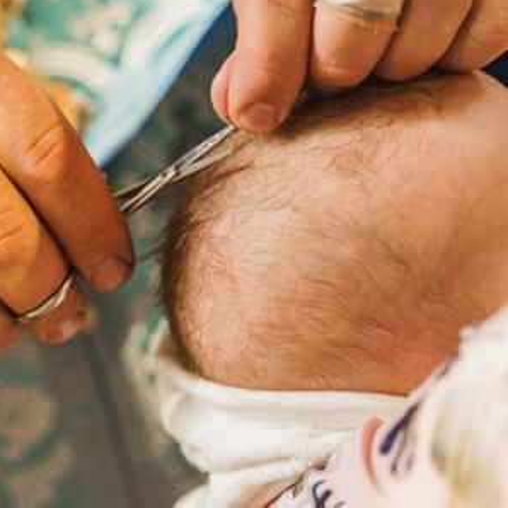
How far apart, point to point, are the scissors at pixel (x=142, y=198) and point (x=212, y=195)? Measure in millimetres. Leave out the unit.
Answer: 23
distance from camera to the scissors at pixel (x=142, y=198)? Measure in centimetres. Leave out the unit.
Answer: 54.2
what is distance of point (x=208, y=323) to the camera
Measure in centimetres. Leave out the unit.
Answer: 54.1
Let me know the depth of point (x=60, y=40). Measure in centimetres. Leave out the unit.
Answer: 67.7
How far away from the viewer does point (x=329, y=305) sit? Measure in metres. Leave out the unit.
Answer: 0.513
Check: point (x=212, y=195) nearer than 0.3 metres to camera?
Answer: No
